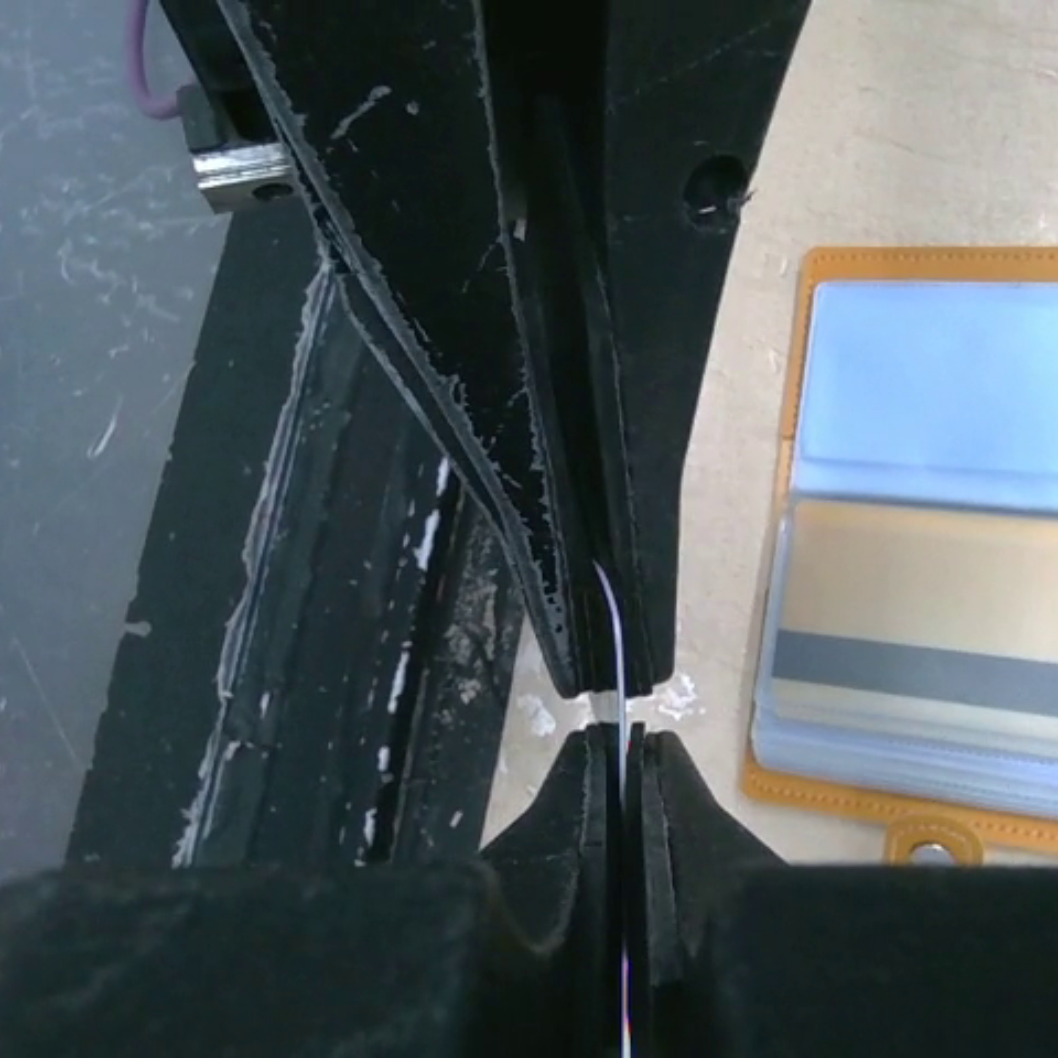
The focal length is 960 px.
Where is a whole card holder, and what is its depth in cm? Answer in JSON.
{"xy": [1034, 501], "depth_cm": 24.2}
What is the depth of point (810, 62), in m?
0.30
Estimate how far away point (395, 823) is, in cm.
29.6
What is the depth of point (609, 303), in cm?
10.8
